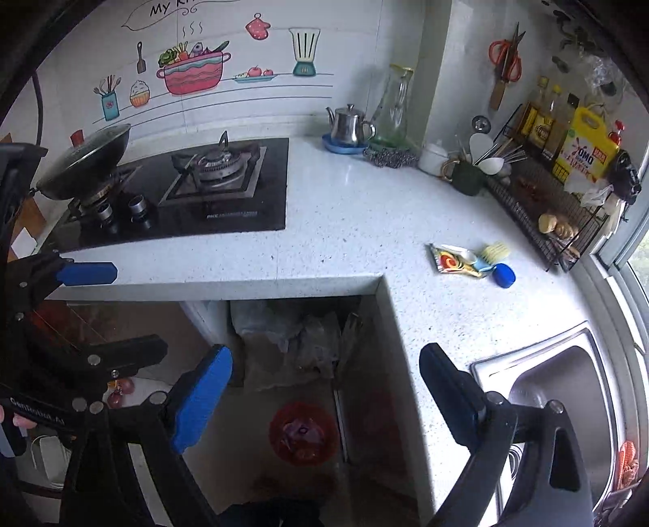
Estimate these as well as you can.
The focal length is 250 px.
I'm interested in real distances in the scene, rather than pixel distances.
1. I'm wondering how far pixel (441, 343) is from pixel (295, 148). No need to be exact.
I get 568 mm.
2. What's the range from the camera to pixel (306, 143)? No need to be exact.
It's 623 mm away.
3. Need depth of pixel (389, 123) from the camera. No need to be exact.
Somewhere near 558 mm.
4. Say the depth of pixel (295, 148). No need to be exact.
Roughly 590 mm from the viewpoint.
5. Depth of pixel (194, 181) from the viewer? No need to be exact.
It's 451 mm away.
